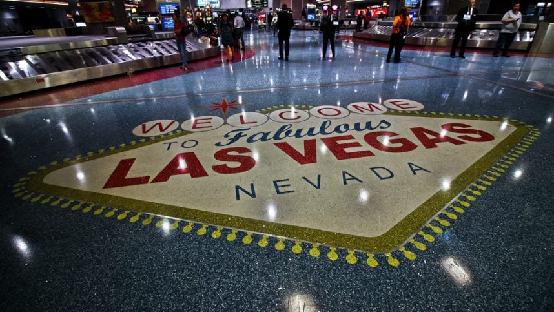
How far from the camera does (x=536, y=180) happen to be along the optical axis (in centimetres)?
244

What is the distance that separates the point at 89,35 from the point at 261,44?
865cm

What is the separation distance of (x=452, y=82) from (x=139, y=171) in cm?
704

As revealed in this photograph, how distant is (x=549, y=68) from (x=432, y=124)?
7629 mm

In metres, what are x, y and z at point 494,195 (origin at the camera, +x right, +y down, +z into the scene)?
(1.95, 0.35, 2.25)

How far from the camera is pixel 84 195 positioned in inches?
93.5

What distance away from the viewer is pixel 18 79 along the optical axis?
582cm

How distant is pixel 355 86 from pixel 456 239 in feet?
15.5

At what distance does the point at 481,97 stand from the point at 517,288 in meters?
4.86

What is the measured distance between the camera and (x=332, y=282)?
155 cm

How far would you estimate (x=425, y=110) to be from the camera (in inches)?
170

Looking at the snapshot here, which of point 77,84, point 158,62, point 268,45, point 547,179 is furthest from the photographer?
point 268,45

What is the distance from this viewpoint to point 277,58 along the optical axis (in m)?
10.3

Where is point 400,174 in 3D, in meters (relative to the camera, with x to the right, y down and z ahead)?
(1.26, 0.19, 2.57)

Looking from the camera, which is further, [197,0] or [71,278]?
[197,0]

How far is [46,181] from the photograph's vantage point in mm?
2584

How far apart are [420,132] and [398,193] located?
5.30 feet

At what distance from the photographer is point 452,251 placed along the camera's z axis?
172 cm

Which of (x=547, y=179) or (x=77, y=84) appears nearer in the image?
(x=547, y=179)

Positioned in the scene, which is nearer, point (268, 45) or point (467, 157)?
point (467, 157)

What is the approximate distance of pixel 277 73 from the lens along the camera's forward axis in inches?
296

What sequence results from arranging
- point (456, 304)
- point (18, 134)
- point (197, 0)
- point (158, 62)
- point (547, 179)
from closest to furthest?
point (456, 304) → point (547, 179) → point (18, 134) → point (158, 62) → point (197, 0)

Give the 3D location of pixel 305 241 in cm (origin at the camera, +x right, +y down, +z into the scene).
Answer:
(21, 62, 184)
